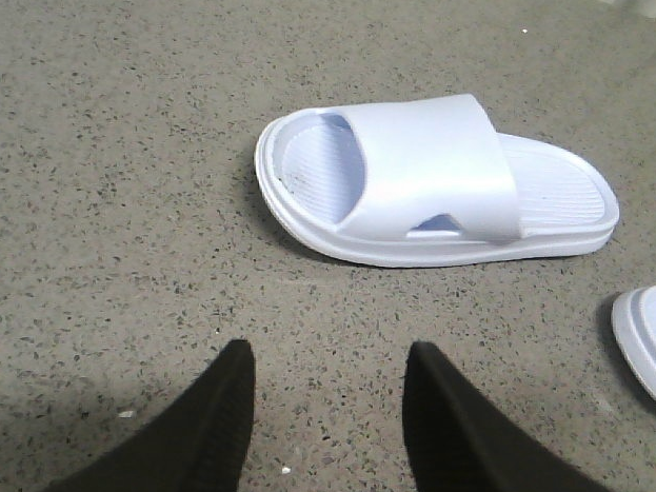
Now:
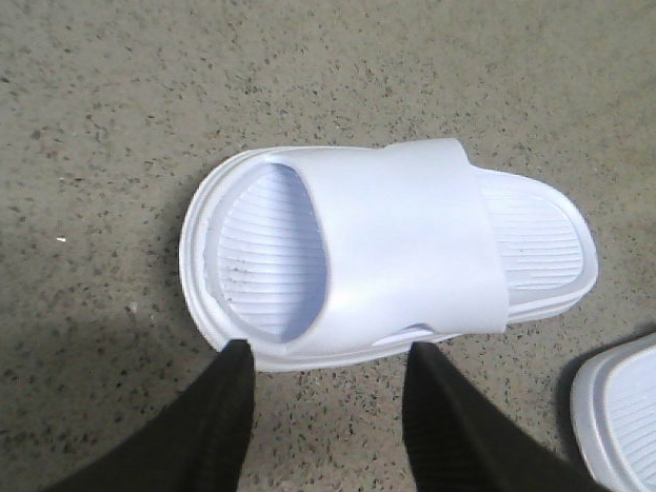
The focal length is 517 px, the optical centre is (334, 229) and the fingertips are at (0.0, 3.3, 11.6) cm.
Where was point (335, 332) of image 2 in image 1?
[373, 215]
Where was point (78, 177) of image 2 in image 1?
[182, 128]
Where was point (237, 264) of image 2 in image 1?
[297, 175]
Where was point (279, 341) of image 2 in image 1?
[331, 223]
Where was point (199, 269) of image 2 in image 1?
[268, 164]
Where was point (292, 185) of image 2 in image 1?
[336, 132]
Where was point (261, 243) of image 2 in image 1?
[315, 167]
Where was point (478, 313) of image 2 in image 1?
[496, 210]
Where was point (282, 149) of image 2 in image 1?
[329, 109]
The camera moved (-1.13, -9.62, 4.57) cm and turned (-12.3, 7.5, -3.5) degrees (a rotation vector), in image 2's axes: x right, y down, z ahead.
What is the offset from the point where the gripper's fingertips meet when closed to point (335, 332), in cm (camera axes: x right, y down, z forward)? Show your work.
Same point in image 1: (373, 215)
Lens distortion: small
Without the rotation = (373, 215) rotated by (12.3, -7.5, 3.5) degrees = (309, 102)
Shift in y = 102 - 332 = -230 px
Pixels from centre = 102 - 229 = -127 px
Depth = (focal length × move down - pixels from centre × move ahead) / shift = (517 × (-9.62) - (-127) × 4.57) / (-230) = (-4973.54 - (-580.39)) / (-230) = -4393.15 / (-230) = 19.1 cm
Right of the camera = (x - centre x) × depth / focal length = (335 - 334) × 19.1 / 517 = 0.0 cm
Down from the camera = (y - centre y) × depth / focal length = (332 - 229) × 19.1 / 517 = 3.8 cm
Offset = (right, down, depth) - fingertips = (0.0, 3.8, 19.1) - (0.0, 3.3, 11.6) = (0.0, 0.5, 7.5) cm
If I closed now, would that point be between the fingertips? no
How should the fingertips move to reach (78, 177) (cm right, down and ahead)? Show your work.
Same point in image 1: (182, 128)
Lens distortion: small
Without the rotation = (182, 128) rotated by (12.3, -7.5, 3.5) degrees = (101, -16)
Shift in y = -16 - 177 = -193 px
Pixels from centre = -16 - 229 = -245 px
Depth = (focal length × move down - pixels from centre × move ahead) / shift = (517 × (-9.62) - (-245) × 4.57) / (-193) = (-4973.54 - (-1119.65)) / (-193) = -3853.89 / (-193) = 20.0 cm
Right of the camera ≈ -9.7 cm
Down from the camera ≈ -2.0 cm
Offset = (right, down, depth) - fingertips = (-9.7, -2.0, 20.0) - (0.0, 3.3, 11.6) = (-9.7, -5.3, 8.4) cm
If I closed now, would that point be between the fingertips? no
